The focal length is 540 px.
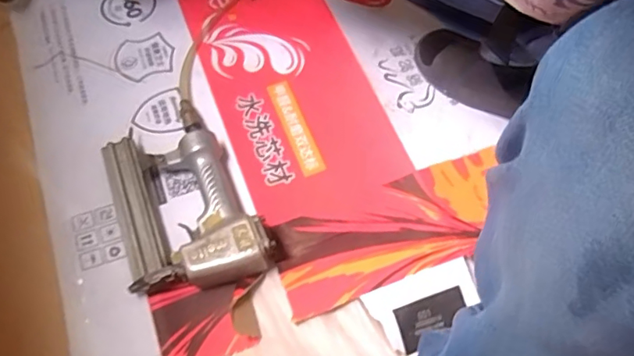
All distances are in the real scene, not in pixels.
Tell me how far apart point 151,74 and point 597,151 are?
0.742 meters

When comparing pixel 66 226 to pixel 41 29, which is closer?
pixel 66 226

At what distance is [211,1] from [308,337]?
1.845 ft

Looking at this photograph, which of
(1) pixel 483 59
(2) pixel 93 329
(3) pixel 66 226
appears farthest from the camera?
(1) pixel 483 59

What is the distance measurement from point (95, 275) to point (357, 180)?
0.351 metres

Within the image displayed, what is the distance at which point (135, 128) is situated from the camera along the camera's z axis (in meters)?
0.759

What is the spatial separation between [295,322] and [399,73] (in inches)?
15.72

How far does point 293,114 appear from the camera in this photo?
30.74 inches

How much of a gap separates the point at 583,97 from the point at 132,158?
2.063 feet

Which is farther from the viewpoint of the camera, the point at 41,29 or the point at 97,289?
the point at 41,29

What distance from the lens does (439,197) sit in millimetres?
707

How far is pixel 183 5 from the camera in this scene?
0.876 m

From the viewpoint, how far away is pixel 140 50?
2.750ft

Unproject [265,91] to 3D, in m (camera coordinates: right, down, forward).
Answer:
(-0.077, -0.128, 0.800)

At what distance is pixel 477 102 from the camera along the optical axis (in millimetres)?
777

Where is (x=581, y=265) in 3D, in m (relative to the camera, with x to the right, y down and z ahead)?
(0.090, 0.030, 0.185)

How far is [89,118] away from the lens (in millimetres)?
775

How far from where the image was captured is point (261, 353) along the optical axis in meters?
0.620

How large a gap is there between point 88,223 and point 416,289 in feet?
1.389

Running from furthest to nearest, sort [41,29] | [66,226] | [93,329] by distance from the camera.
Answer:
[41,29] > [66,226] > [93,329]

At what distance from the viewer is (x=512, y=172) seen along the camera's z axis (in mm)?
223

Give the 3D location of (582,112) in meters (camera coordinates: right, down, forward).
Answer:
(0.088, -0.022, 0.180)

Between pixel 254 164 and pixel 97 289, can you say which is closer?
pixel 97 289
